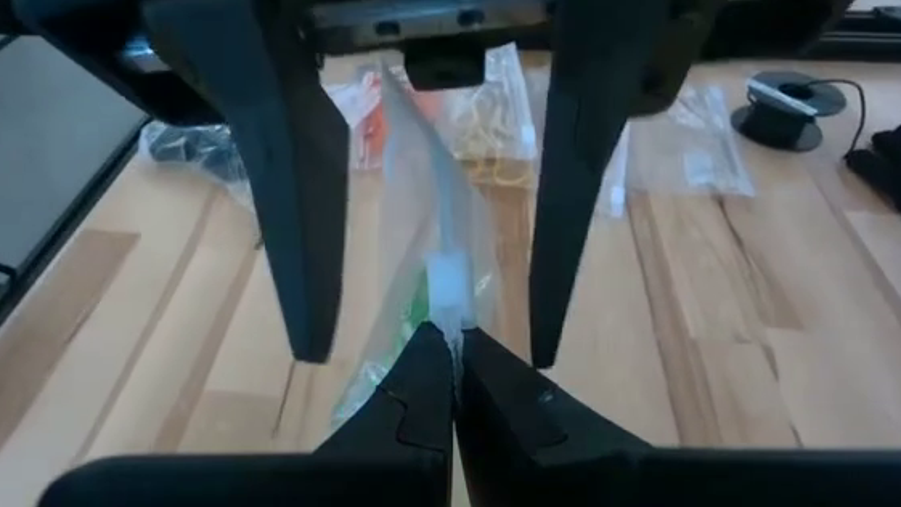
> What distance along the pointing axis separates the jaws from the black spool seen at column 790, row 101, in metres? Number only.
0.323
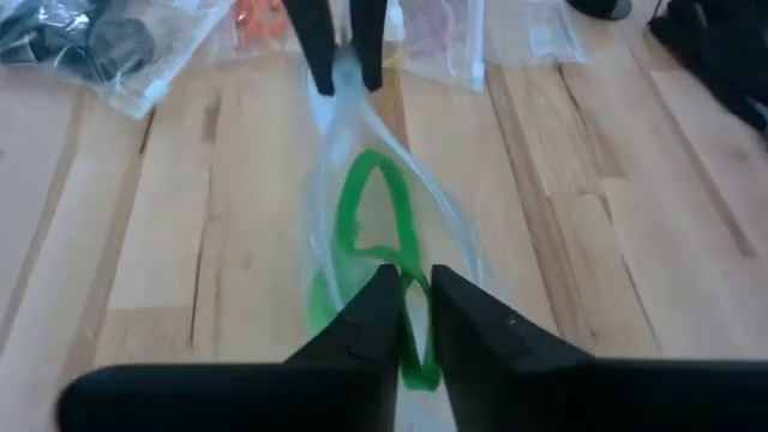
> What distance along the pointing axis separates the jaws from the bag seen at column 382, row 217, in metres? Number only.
0.131
